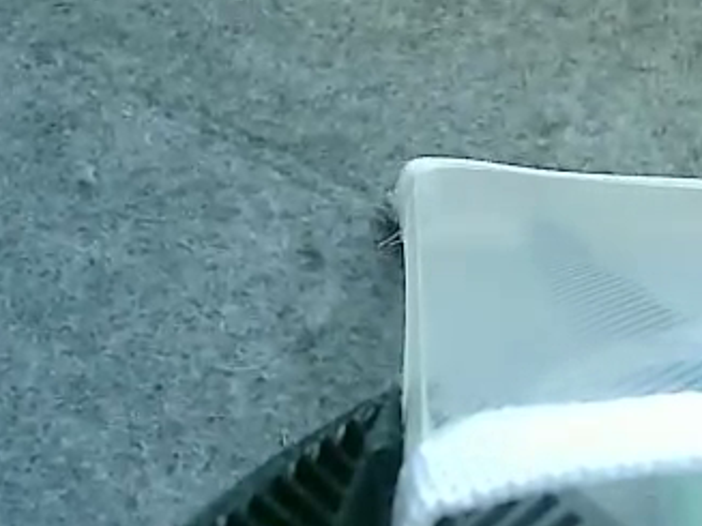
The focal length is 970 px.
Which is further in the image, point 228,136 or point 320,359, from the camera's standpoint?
point 228,136

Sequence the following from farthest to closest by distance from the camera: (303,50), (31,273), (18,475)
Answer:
(303,50)
(31,273)
(18,475)

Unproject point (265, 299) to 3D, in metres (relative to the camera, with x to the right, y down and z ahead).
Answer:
(-0.025, 0.011, 0.289)

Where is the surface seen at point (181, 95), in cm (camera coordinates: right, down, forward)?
(-5.3, -5.3, 31.3)

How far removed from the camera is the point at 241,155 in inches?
12.01

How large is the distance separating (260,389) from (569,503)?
183mm

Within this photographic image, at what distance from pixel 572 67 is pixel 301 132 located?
0.091 m

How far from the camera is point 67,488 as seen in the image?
0.893 feet

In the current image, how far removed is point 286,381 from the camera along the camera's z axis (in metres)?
0.280

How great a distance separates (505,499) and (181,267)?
202mm

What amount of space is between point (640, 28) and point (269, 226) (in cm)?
14.0

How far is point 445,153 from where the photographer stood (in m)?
0.303

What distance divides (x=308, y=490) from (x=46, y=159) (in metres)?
0.217

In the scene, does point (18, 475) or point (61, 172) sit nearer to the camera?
point (18, 475)

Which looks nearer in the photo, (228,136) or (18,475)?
(18,475)

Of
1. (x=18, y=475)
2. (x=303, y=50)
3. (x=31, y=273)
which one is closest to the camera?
(x=18, y=475)

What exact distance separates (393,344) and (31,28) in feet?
0.513

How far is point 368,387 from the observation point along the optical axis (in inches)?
10.96

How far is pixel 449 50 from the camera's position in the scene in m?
0.316

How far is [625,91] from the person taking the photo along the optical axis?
31.0cm

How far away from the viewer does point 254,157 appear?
0.305m

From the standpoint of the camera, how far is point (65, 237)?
29.7cm

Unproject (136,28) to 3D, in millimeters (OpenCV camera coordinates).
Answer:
(-69, -76, 322)
